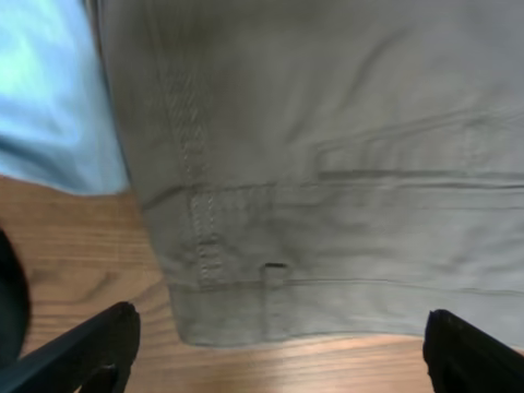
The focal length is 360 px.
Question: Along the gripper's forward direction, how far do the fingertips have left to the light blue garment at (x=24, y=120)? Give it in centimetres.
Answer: 7.0

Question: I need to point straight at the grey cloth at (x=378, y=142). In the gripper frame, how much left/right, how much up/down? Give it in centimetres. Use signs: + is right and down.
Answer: (4.2, -2.5)

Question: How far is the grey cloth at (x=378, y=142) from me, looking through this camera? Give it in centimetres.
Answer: 15.5

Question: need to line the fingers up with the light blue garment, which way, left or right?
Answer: left

